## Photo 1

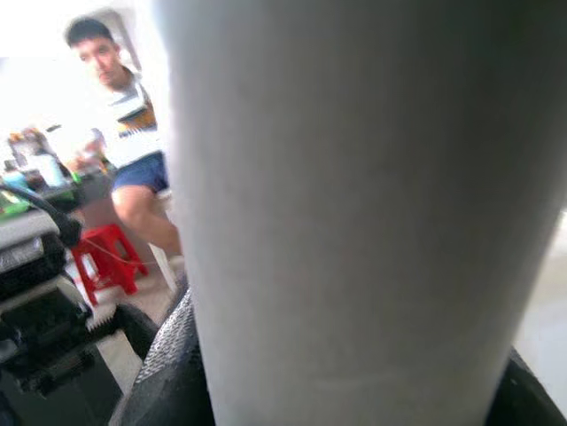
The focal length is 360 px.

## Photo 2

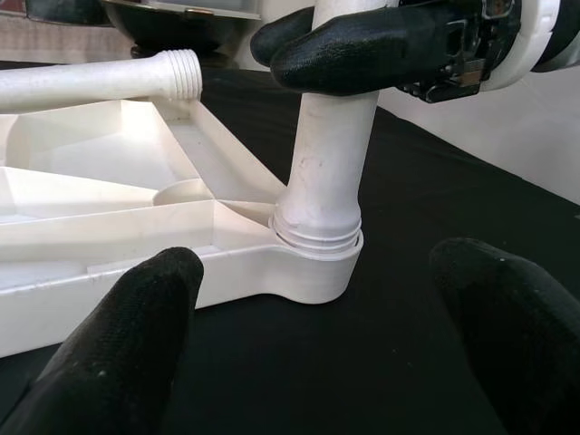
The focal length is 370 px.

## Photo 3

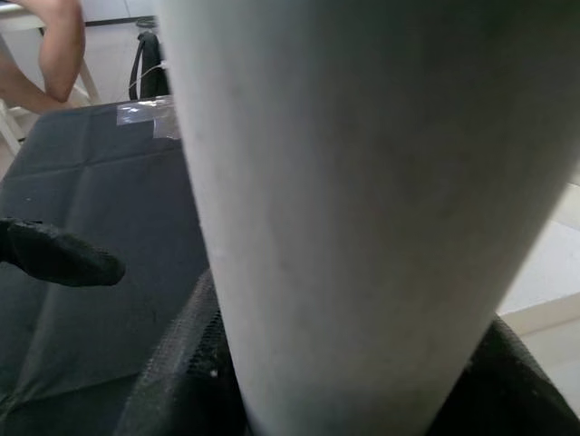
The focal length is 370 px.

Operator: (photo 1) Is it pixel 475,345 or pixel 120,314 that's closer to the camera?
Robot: pixel 475,345
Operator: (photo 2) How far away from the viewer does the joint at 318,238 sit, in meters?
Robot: 0.196
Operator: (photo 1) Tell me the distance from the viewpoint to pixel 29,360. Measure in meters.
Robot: 0.203
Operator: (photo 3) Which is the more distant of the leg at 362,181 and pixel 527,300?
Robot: pixel 527,300
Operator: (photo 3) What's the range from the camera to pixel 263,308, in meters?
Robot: 0.057
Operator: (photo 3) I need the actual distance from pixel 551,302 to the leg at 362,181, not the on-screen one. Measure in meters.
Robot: 0.235
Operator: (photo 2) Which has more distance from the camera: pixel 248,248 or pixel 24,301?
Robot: pixel 248,248
